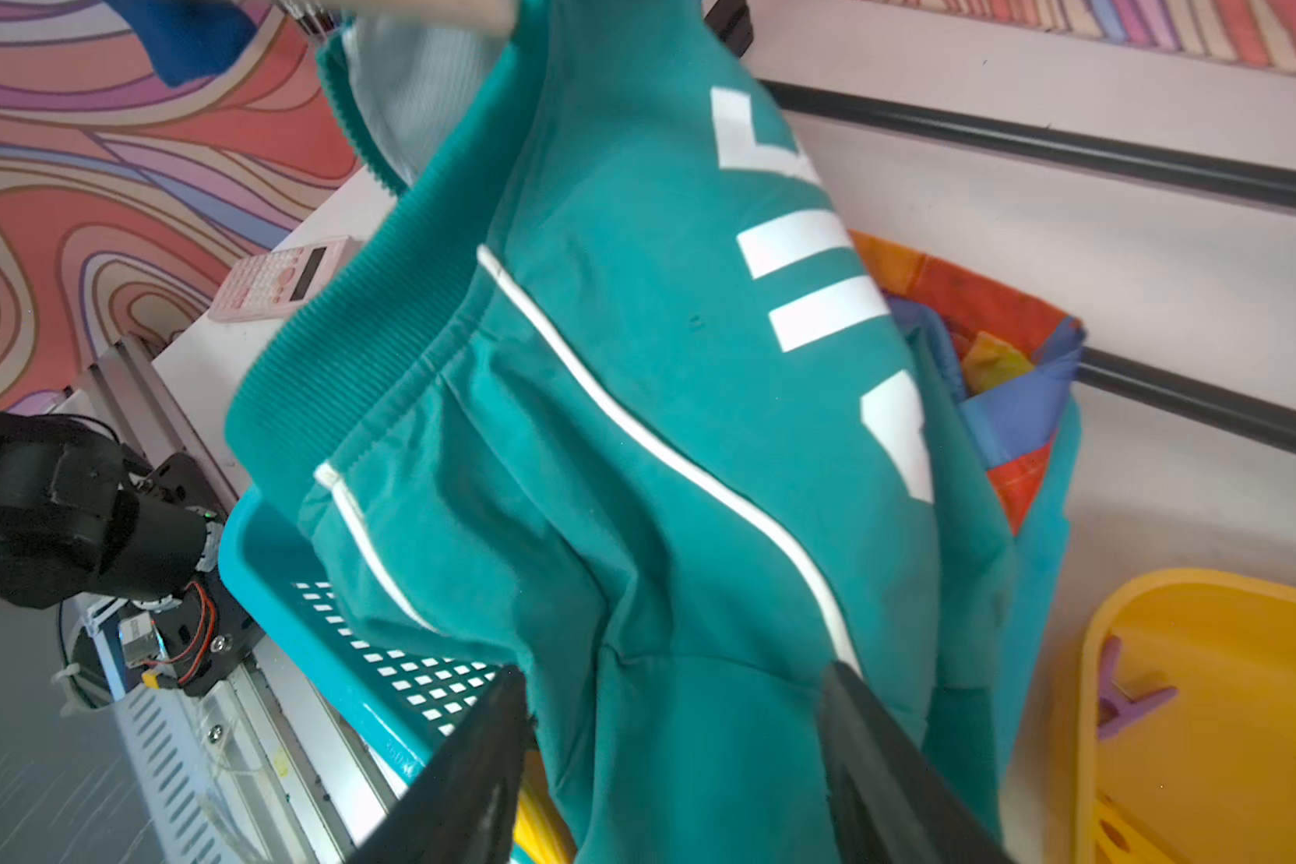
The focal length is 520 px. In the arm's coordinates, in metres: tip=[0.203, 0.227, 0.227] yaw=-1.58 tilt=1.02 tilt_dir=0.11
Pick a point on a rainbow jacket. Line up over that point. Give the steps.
Rainbow jacket: at (1000, 359)
Spot straight below the gripper: (750, 722)
Gap right in the image ≈ 0.119 m
Gap up in the image ≈ 0.119 m
Image right, in the arm's axes = (cos(yaw), sin(yaw)) = (cos(-1.58), sin(-1.58)) = (-0.009, -1.000)
Image up, in the arm's axes = (-sin(yaw), cos(yaw)) = (1.000, -0.009)
Move = gap right · image right + gap up · image up = 0.119 · (-0.009, -1.000) + 0.119 · (1.000, -0.009) = (0.118, -0.120) m
Goal = tip + move = (0.203, 0.227) + (0.118, -0.120) = (0.321, 0.107) m
Length of the move = √(0.118² + (-0.120)²) = 0.168 m
Lined up before the move (within 0.02 m)? 0.168 ≥ 0.02, so no
